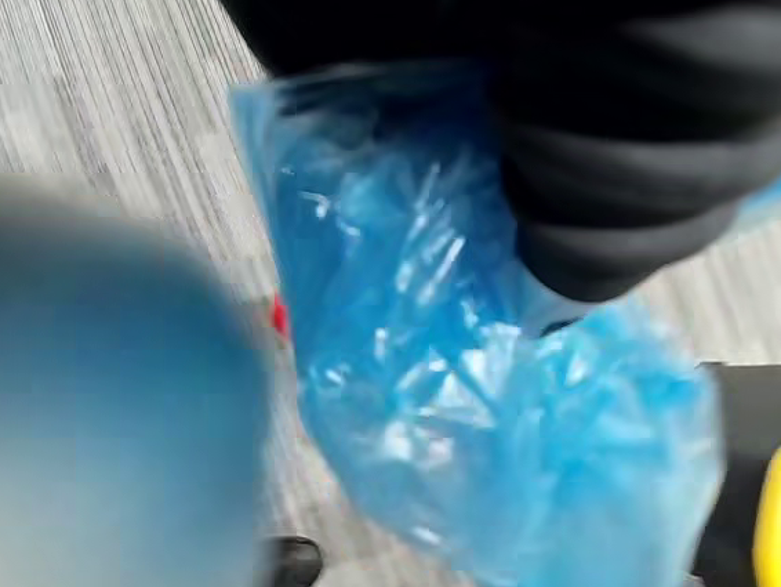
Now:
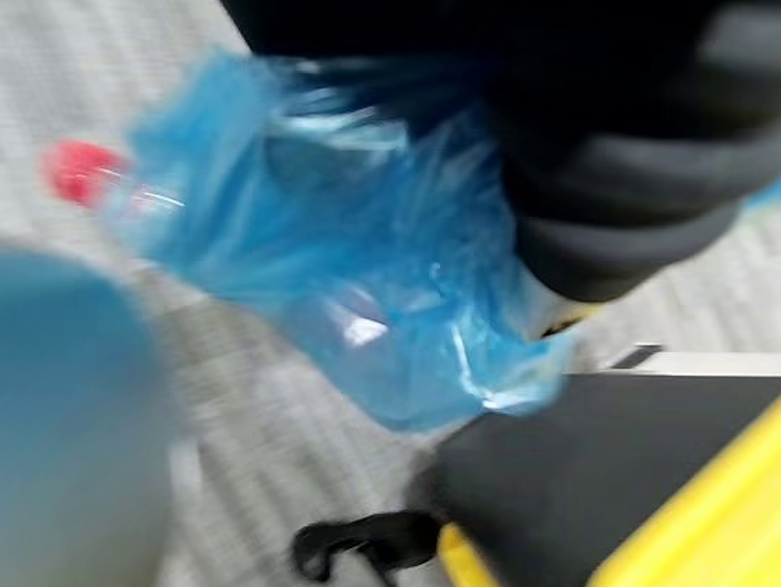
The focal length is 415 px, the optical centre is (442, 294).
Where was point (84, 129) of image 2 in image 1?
hidden
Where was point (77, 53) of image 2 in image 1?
hidden
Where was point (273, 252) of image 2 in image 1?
hidden
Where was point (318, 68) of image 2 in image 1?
on the gripper
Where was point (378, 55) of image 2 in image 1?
on the gripper
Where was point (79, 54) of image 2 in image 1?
hidden
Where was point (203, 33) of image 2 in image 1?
hidden
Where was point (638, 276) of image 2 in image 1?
on the gripper
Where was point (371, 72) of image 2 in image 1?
on the gripper
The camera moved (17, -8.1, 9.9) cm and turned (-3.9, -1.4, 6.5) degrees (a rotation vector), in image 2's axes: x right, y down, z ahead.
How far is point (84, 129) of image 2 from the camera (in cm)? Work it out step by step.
Match in image 1: hidden, so can't triangulate
Depth by eye: about 47.6 cm
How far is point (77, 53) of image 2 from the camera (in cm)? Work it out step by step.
Match in image 1: hidden, so can't triangulate
Depth by eye: about 48.3 cm
